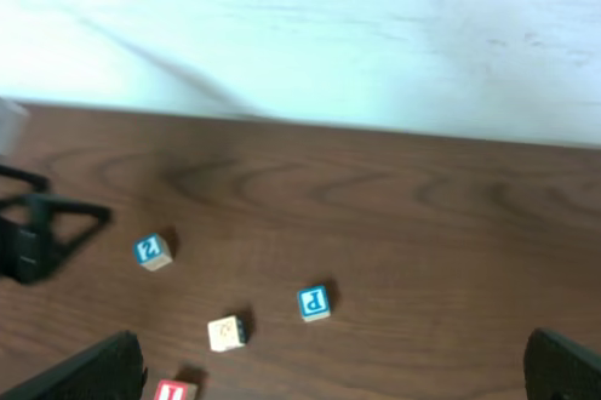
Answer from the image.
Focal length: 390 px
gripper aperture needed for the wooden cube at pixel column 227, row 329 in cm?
3.6
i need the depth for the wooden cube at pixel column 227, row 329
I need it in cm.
42.3
